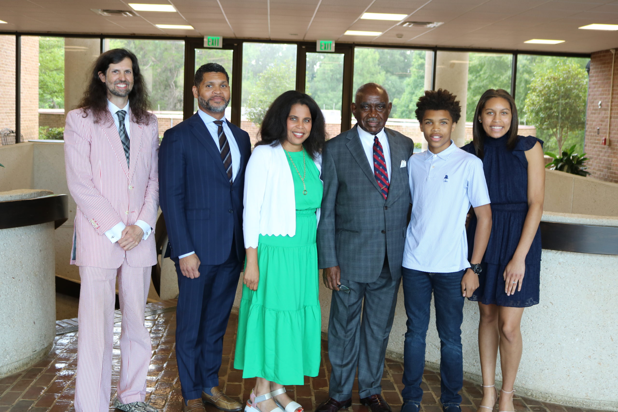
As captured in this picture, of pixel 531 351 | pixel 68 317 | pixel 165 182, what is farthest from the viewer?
pixel 68 317

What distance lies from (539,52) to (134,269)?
41.3 feet

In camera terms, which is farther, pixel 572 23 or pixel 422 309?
pixel 572 23

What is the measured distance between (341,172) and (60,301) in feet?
21.0

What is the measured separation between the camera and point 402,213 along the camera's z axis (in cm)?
296

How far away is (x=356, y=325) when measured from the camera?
10.2ft

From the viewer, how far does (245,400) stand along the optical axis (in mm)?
3227

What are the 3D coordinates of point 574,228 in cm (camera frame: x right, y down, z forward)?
(156, 13, 312)

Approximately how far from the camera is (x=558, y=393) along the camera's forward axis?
331 cm

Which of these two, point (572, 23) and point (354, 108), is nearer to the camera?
point (354, 108)

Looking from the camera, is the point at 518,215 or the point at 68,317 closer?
the point at 518,215

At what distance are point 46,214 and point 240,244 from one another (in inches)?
60.0

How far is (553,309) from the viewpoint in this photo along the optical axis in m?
3.26

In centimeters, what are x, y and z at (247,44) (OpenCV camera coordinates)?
(-146, -384, 1256)

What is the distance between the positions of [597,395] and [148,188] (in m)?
2.96

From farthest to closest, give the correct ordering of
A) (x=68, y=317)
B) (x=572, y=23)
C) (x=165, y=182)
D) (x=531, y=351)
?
1. (x=572, y=23)
2. (x=68, y=317)
3. (x=531, y=351)
4. (x=165, y=182)

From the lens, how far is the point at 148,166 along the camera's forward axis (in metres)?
2.90

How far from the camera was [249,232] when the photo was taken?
2777 mm

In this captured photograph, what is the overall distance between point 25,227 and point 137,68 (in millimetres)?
1443

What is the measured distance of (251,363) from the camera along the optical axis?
286 cm

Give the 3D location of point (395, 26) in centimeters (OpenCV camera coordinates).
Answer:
(167, -348, 1029)

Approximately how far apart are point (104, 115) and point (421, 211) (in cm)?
177

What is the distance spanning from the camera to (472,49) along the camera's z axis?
12695 millimetres
